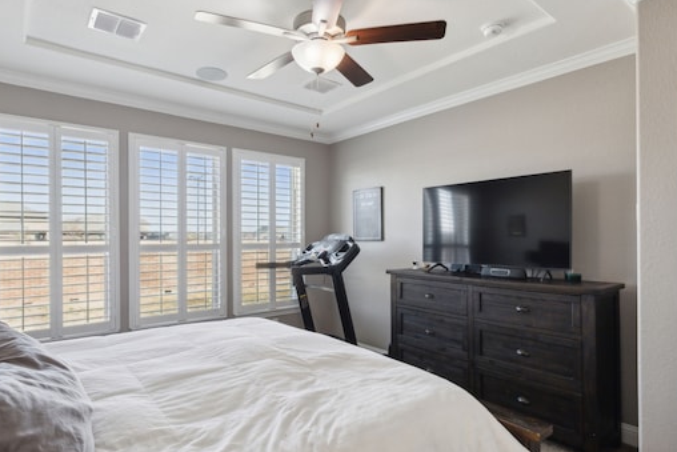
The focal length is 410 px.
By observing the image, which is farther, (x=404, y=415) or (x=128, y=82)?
(x=128, y=82)

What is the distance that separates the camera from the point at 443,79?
3.51 metres

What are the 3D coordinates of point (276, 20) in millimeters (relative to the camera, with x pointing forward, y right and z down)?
(2517, -389, -1264)

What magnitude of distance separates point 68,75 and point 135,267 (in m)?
1.74

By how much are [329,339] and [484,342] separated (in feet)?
4.67

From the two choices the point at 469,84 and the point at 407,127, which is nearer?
the point at 469,84

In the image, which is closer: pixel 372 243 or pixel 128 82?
pixel 128 82

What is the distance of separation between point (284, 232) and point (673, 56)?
12.2 ft

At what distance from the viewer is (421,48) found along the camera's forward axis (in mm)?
2981

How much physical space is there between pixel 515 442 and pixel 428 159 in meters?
3.08

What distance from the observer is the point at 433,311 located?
134 inches

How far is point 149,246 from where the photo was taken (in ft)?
12.6

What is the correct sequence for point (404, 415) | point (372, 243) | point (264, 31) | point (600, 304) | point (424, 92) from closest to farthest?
point (404, 415) → point (264, 31) → point (600, 304) → point (424, 92) → point (372, 243)

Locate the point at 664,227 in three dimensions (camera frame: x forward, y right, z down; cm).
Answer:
(217, 163, 1)

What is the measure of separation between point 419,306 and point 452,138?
1.66m

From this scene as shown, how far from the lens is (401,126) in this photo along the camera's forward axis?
178 inches

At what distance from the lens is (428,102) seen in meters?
4.09

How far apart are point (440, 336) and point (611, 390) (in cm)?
113

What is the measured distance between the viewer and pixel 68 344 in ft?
6.69

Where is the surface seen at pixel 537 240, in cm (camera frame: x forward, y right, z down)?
(308, 144, 11)

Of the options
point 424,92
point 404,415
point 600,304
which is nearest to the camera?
point 404,415

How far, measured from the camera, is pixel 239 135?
4.54 m

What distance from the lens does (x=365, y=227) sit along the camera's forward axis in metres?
4.85
